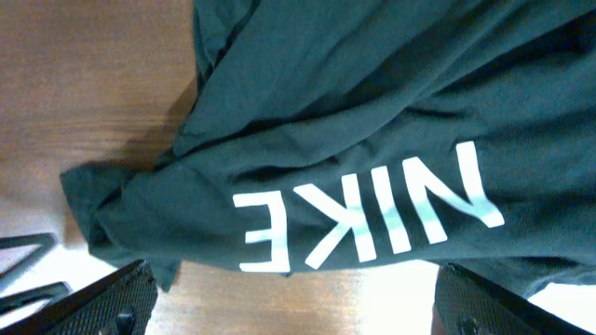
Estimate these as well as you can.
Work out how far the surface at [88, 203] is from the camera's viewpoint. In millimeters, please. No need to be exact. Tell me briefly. The surface at [88, 203] appears at a camera distance of 331 millimetres.
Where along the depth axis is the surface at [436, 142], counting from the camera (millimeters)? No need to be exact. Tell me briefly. The distance from the camera to the surface at [436, 142] is 269 millimetres.
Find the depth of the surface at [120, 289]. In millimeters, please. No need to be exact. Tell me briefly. The surface at [120, 289] sits 76 millimetres from the camera.
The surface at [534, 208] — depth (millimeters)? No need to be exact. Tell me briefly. The estimated depth of the surface at [534, 208] from the camera is 253 millimetres.
